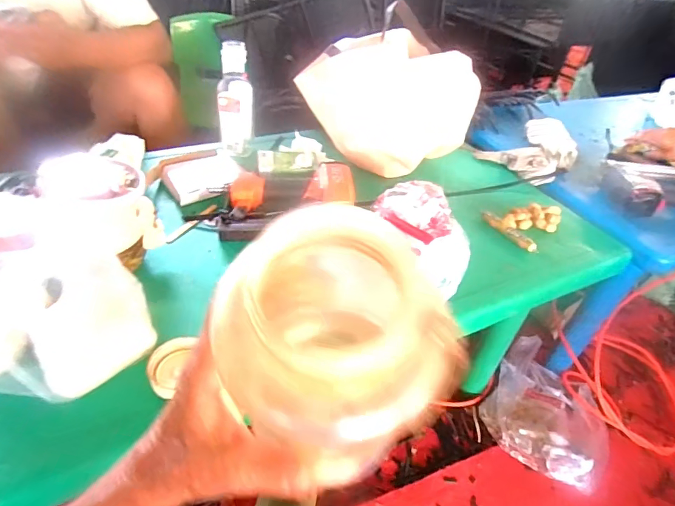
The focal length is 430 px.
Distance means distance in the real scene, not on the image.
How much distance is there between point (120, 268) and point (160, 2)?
1756 mm

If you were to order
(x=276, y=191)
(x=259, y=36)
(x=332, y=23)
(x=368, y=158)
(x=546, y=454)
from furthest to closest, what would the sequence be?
(x=332, y=23) → (x=259, y=36) → (x=546, y=454) → (x=368, y=158) → (x=276, y=191)

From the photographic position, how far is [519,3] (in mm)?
2006

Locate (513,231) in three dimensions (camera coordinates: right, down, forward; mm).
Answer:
(286, -35, 707)

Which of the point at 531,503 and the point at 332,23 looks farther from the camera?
the point at 332,23

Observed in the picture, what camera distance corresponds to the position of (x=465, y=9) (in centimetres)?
219.5

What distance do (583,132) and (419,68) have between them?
0.510 metres

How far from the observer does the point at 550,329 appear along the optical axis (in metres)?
1.113

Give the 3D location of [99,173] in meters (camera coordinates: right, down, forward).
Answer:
(-0.272, -0.090, 0.474)

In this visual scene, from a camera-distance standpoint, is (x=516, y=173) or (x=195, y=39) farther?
(x=195, y=39)

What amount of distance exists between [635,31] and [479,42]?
2.313ft

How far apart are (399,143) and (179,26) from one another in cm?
92.5

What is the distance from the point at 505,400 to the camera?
986mm

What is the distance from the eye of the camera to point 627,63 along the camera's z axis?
195.0 centimetres

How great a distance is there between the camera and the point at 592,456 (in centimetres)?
93.7

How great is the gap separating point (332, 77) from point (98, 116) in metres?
0.734

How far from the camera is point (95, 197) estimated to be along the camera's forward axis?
479 millimetres

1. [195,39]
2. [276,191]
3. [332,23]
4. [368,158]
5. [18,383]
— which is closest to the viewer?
[18,383]

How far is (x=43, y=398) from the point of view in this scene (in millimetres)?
405

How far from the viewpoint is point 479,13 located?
2157mm

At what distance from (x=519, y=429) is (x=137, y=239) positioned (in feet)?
2.778

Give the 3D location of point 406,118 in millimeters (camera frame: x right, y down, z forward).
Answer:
(129, -257, 814)

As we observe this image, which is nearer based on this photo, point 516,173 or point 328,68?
point 328,68
